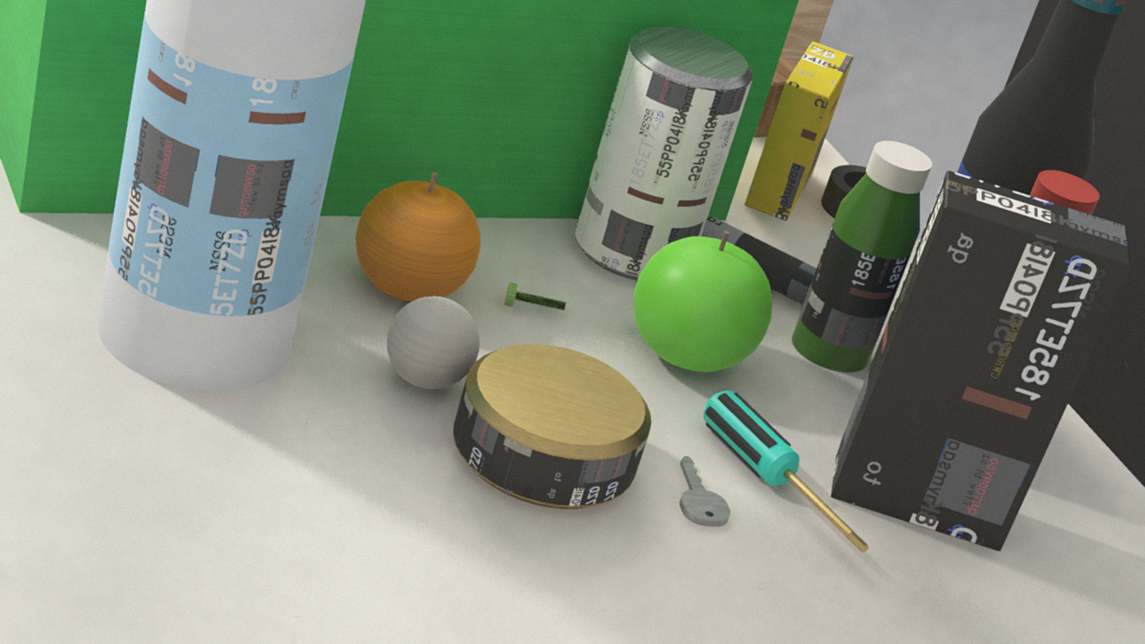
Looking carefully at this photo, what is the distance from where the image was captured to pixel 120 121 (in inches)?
38.13

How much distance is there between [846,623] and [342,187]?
35.6 cm

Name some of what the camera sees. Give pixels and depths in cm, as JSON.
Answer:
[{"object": "screwdriver", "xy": [765, 450], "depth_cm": 93.1}, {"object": "ball", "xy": [433, 342], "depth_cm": 90.7}]

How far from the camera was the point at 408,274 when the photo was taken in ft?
3.17

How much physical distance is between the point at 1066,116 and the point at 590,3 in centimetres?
24.6

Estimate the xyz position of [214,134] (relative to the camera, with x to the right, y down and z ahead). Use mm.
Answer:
(-146, -77, 823)

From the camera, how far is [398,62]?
3.318ft

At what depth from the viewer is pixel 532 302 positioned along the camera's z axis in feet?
3.33

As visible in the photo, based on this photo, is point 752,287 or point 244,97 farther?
point 752,287

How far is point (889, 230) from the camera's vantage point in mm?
1002

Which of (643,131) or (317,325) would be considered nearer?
(317,325)

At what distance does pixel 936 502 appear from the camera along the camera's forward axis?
3.058 feet

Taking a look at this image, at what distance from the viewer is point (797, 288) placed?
1085 millimetres

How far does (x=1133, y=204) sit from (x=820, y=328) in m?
0.57

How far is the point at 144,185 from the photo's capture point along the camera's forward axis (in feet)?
2.78

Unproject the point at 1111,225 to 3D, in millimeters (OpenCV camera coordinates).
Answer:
(238, -43, 889)

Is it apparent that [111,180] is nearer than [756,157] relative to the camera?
Yes

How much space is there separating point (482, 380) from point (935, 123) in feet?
9.26
